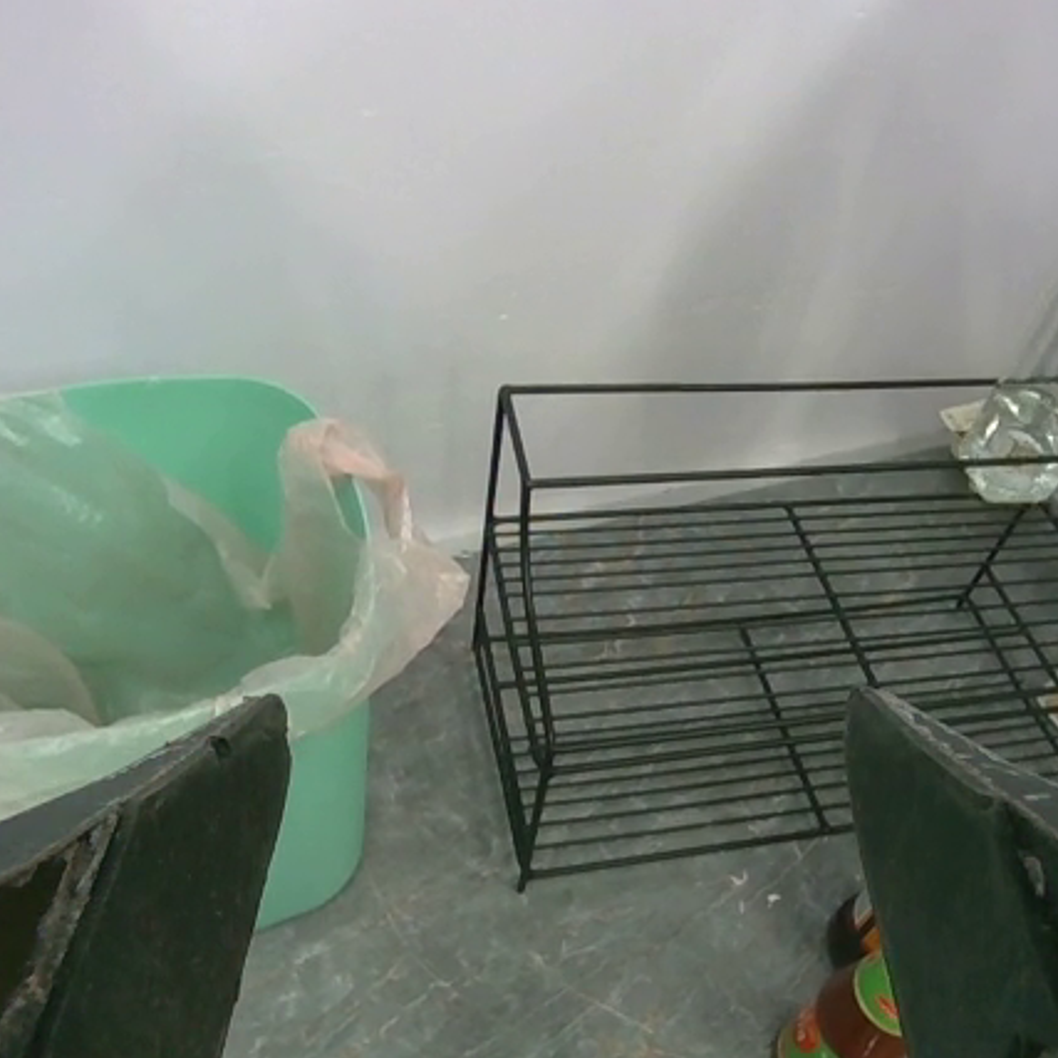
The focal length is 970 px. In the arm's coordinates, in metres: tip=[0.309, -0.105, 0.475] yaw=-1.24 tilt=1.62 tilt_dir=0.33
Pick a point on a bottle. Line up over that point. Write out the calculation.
Bottle: at (841, 1049)
Where the gripper would land: below the image
Error right in the image ≈ 0.183 m
Error up in the image ≈ 0.082 m
Image right, in the arm's axes = (cos(yaw), sin(yaw)) = (cos(-1.24), sin(-1.24)) = (0.325, -0.946)
Image up, in the arm's axes = (-sin(yaw), cos(yaw)) = (0.946, 0.325)
Move = error right × image right + error up × image up = 0.183 × (0.325, -0.946) + 0.082 × (0.946, 0.325) = (0.137, -0.146) m
Target = tip + move = (0.309, -0.105) + (0.137, -0.146) = (0.446, -0.251) m
Length of the move = √(0.137² + (-0.146)²) = 0.200 m
Already lined up (within 0.02 m)? 0.200 ≥ 0.02, so no
